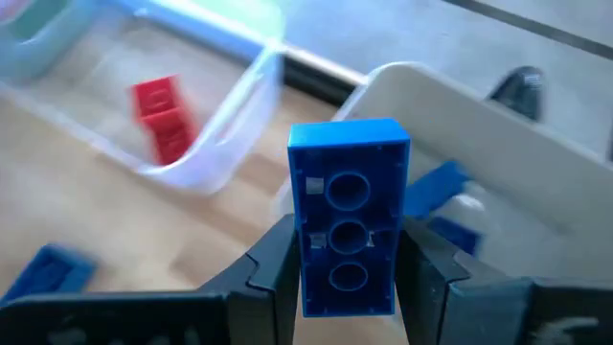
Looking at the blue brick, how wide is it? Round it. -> 3 cm
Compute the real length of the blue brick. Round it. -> 6 cm
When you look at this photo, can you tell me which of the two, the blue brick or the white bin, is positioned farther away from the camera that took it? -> the white bin
